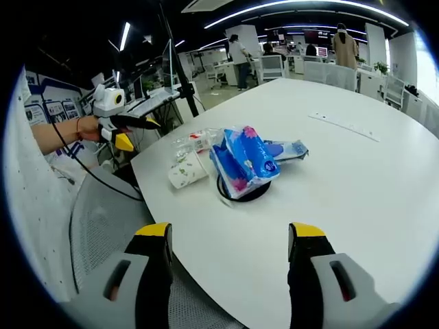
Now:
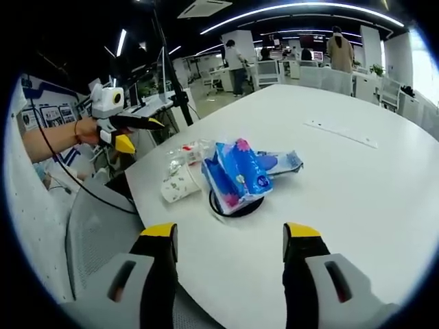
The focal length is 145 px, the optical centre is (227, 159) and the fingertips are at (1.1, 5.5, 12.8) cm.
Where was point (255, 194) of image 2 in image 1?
[263, 178]
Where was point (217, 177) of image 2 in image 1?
[225, 162]
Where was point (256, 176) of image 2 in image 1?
[263, 161]
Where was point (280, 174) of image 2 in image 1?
[286, 160]
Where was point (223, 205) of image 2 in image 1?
[231, 190]
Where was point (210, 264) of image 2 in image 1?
[217, 248]
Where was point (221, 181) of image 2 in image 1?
[229, 167]
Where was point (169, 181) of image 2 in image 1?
[177, 167]
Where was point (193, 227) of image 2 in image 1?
[200, 212]
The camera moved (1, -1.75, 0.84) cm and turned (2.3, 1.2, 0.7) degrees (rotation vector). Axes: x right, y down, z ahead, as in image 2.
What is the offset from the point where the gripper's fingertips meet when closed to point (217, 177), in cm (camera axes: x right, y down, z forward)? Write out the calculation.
In image 1: (225, 162)
Lens distortion: small
With the camera's turn undone = (225, 162) rotated by (-2.3, -1.2, -0.7) degrees = (222, 168)
Parallax in y = 168 - 177 = -9 px, too small to triangulate
Estimated depth ≈ 28.8 cm
Right of the camera = (x - centre x) · depth / focal length = (217 - 227) · 28.8 / 145 = -2.0 cm
Down from the camera = (y - centre y) · depth / focal length = (177 - 159) · 28.8 / 145 = 3.6 cm
From the fingertips = (right, down, depth) - fingertips = (-2.0, 3.6, 28.8) - (1.1, 5.5, 12.8) = (-3.1, -1.9, 16.0) cm
Between the fingers? no
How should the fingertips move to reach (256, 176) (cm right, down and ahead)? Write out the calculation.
In image 1: (263, 161)
Lens distortion: small
With the camera's turn undone = (263, 161) rotated by (-2.3, -1.2, -0.7) degrees = (260, 166)
Parallax in y = 166 - 176 = -10 px
Pixels from centre = 166 - 159 = 7 px
Depth = (focal length · move down - pixels from centre · move ahead) / parallax = (145 · (-1.75) - 7 · 0.84) / (-10) = (-253.75 - 5.88) / (-10) = -259.63 / (-10) = 26.0 cm
Right of the camera = (x - centre x) · depth / focal length = (256 - 227) · 26.0 / 145 = 5.2 cm
Down from the camera = (y - centre y) · depth / focal length = (176 - 159) · 26.0 / 145 = 3.0 cm
From the fingertips = (right, down, depth) - fingertips = (5.2, 3.0, 26.0) - (1.1, 5.5, 12.8) = (4.1, -2.5, 13.2) cm
Between the fingers? no
